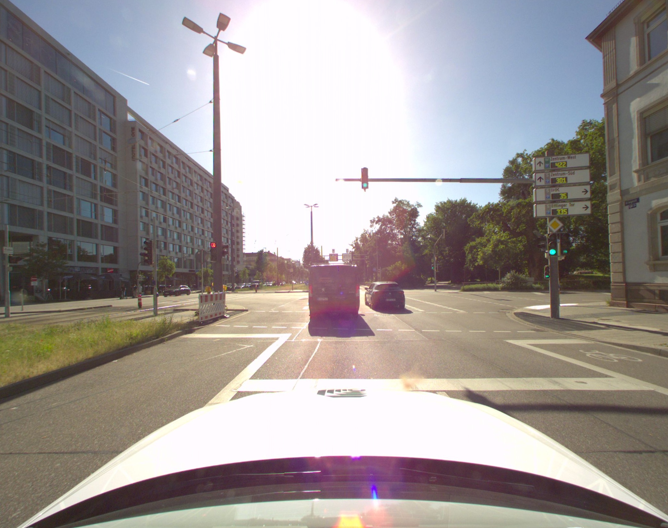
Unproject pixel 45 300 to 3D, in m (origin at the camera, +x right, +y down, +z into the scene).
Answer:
(-33.06, 4.23, 34.28)

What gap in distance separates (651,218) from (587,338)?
25.6 ft

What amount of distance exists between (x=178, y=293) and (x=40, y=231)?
1863 cm

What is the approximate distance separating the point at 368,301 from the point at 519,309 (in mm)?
7763

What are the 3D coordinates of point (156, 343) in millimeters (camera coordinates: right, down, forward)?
(-4391, 1937, 7297)

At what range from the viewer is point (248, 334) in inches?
343

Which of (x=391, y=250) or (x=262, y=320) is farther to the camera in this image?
(x=391, y=250)

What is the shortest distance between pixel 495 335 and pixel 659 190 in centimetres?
951

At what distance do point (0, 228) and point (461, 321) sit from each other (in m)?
49.1

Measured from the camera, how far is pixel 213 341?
7.66 m

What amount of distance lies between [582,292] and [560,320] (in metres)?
16.3

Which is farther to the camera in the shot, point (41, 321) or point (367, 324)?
point (41, 321)

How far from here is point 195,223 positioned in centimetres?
7571

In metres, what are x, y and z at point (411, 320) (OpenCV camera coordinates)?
(2.97, 2.12, 11.15)

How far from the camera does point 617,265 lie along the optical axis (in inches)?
494

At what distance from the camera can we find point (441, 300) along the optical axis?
20.0 metres

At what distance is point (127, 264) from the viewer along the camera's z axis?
53.4 m

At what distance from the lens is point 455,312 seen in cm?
1313

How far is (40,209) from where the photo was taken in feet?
127

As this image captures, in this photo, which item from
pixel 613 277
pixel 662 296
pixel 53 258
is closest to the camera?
pixel 662 296

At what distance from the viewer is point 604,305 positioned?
42.2ft

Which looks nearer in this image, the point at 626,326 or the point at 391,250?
the point at 626,326

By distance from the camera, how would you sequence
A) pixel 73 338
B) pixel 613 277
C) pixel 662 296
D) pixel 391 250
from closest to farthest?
pixel 73 338, pixel 662 296, pixel 613 277, pixel 391 250
